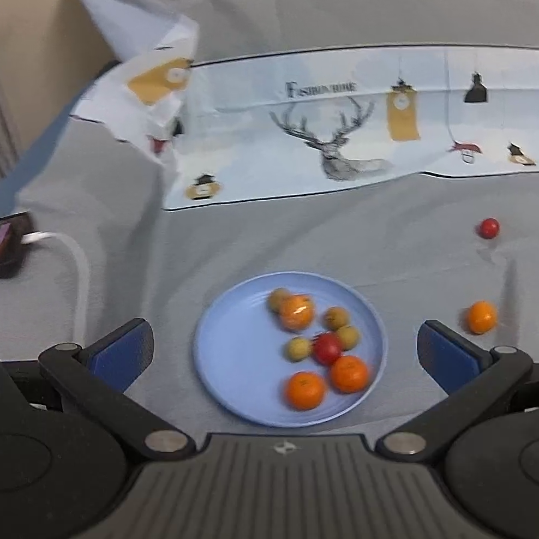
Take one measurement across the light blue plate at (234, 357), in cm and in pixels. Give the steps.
True size ≈ 19.6 cm
Edges: (193, 349), (386, 349)
Size in the image = 386 - 193 = 193 px
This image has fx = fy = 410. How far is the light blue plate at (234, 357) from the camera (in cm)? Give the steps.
Depth = focal length · true size / size in the image = 410 · 19.6 / 193 = 41.6 cm
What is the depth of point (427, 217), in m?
0.580
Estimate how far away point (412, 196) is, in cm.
61.2
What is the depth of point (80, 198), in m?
0.390
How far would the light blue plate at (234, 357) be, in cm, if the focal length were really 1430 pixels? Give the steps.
Depth = focal length · true size / size in the image = 1430 · 19.6 / 193 = 145.2 cm
